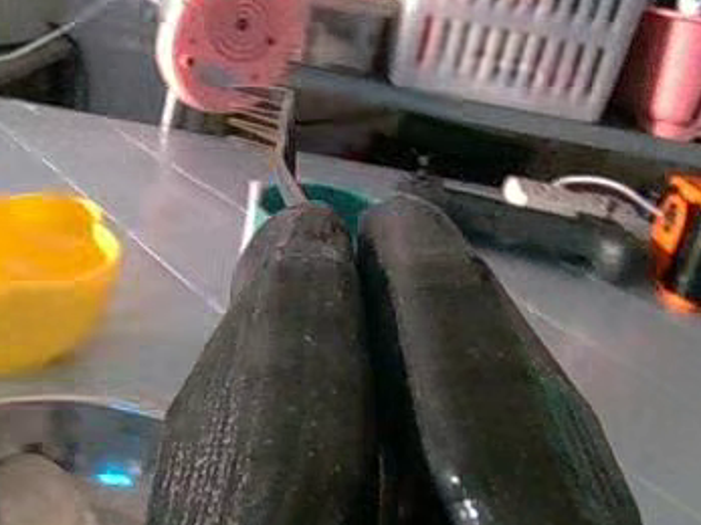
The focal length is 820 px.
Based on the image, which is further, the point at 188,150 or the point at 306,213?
the point at 188,150

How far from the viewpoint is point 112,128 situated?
77.2cm

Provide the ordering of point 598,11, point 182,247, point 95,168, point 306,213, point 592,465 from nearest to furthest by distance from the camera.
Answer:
1. point 592,465
2. point 306,213
3. point 182,247
4. point 95,168
5. point 598,11

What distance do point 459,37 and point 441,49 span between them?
0.021 m

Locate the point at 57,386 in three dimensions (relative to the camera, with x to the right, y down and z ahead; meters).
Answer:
(-0.133, 0.056, 0.366)

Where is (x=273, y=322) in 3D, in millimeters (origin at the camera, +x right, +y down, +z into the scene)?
(-7, 5, 69)

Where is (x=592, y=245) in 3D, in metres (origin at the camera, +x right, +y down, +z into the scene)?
(0.187, -0.015, 0.655)

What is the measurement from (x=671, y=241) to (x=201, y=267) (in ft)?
1.222

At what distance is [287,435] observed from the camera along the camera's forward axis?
0.061 metres

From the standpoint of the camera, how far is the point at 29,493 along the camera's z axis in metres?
0.282

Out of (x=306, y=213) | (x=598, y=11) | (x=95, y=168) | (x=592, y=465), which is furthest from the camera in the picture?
(x=598, y=11)

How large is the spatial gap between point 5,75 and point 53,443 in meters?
0.714

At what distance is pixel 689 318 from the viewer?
64.2 centimetres

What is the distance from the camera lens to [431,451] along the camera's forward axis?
0.063m

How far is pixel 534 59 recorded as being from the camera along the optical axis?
0.793m

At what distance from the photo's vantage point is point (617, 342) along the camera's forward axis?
1.860 ft

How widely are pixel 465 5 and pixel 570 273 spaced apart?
0.280 meters

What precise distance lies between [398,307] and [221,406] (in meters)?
0.019

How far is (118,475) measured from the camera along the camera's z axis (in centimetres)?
29.7

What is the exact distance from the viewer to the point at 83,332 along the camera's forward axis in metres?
0.363

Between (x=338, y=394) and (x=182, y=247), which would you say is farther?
(x=182, y=247)

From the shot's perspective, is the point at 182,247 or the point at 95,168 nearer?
the point at 182,247

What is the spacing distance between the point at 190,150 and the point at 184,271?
0.275m
